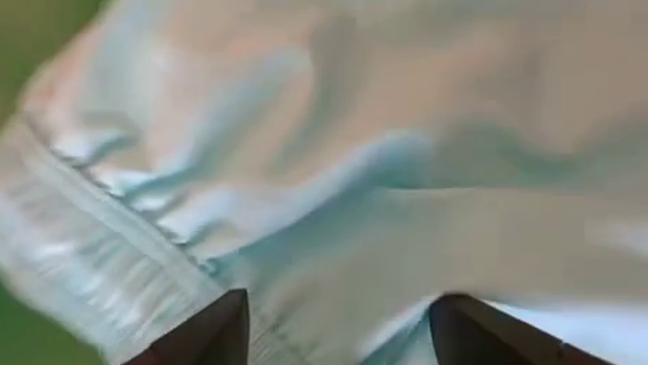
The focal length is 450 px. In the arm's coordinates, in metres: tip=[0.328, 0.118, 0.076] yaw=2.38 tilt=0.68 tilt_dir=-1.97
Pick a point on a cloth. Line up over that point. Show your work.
Cloth: at (354, 152)
Spot straight below the gripper: (373, 333)
Error right in the picture ≈ -0.003 m
Error up in the picture ≈ 0.074 m
Picture right, in the arm's axes = (cos(yaw), sin(yaw)) = (cos(2.38), sin(2.38)) = (-0.724, 0.690)
Picture up, in the arm's axes = (-sin(yaw), cos(yaw)) = (-0.690, -0.724)
Move = error right × picture right + error up × picture up = -0.003 × (-0.724, 0.690) + 0.074 × (-0.690, -0.724) = (-0.049, -0.056) m
New position = tip + move = (0.328, 0.118) + (-0.049, -0.056) = (0.279, 0.062) m
Length of the move = √((-0.049)² + (-0.056)²) = 0.074 m
Already lined up (within 0.02 m)? 0.074 ≥ 0.02, so no
